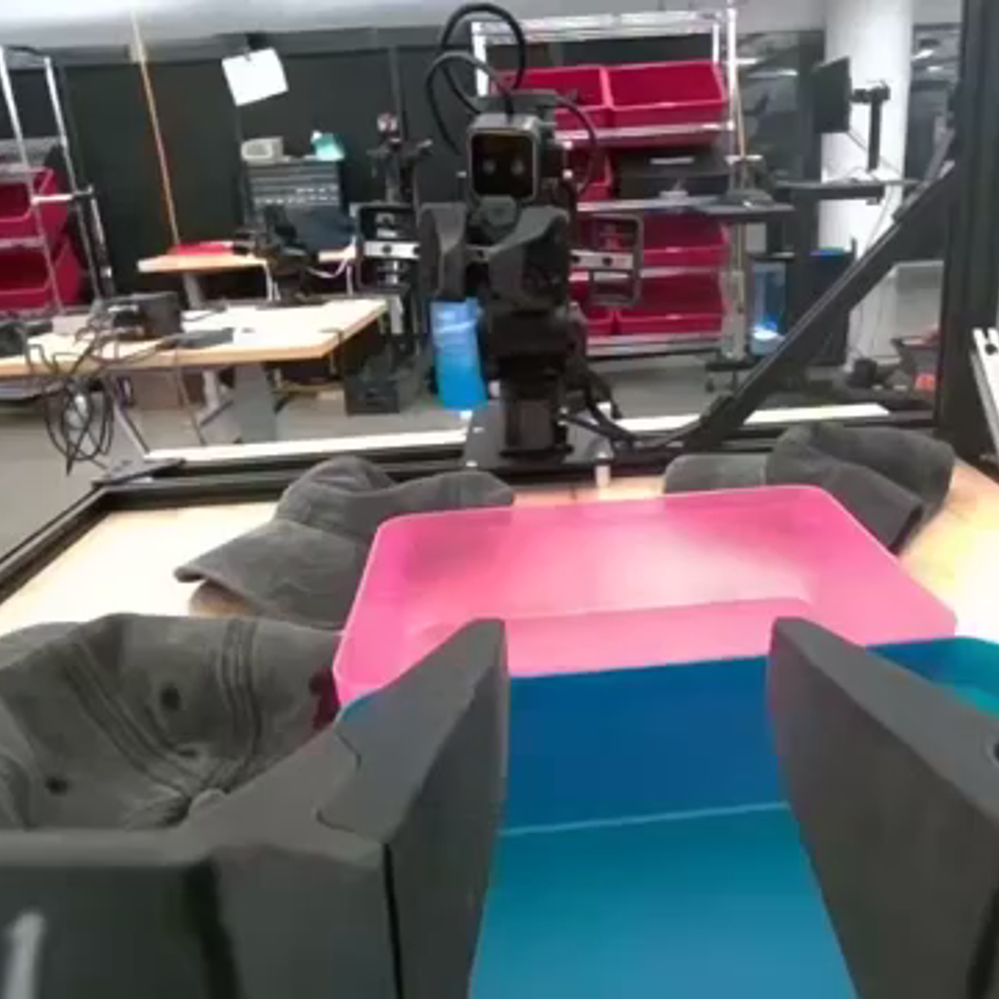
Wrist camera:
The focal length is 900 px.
<question>Give the lateral move that would center the gripper on the dark grey hat at [101, 720]. Report lengths in centimeters. Leave out the unit. Use signs: + is right.</question>
<answer>-21.6</answer>
<question>Estimate the sideways and vertical offset of the blue bin at [650, 892] from the gripper's line of sight. Report lengths in centimeters. Leave out the unit. Count right and up as positive.</question>
<answer>(+2.1, -18.4)</answer>
<question>Tool tip moves 30 centimetres along its heading. Still short of the blue bin at [650, 892] afterwards? Answer yes or no.</question>
<answer>No</answer>
